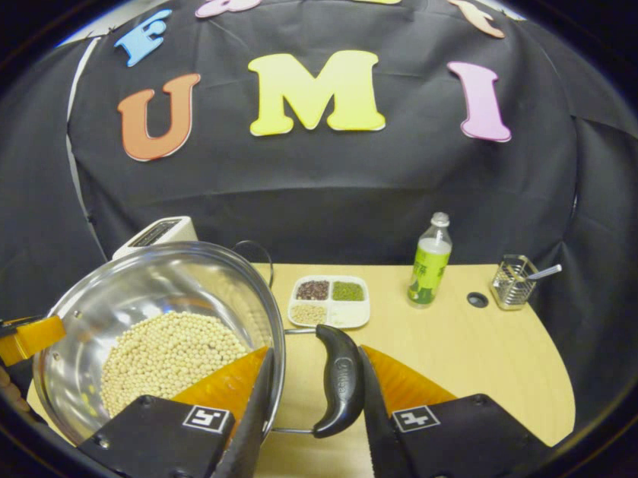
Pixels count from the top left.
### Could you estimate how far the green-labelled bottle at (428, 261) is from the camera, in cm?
Approx. 40.0 centimeters

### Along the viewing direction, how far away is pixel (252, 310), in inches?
Approx. 7.2 inches

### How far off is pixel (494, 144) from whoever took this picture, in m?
Approx. 0.522 meters

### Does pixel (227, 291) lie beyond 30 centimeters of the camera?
No

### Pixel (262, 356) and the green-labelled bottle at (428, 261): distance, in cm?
Approx. 36.1 centimeters

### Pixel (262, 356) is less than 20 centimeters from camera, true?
Yes

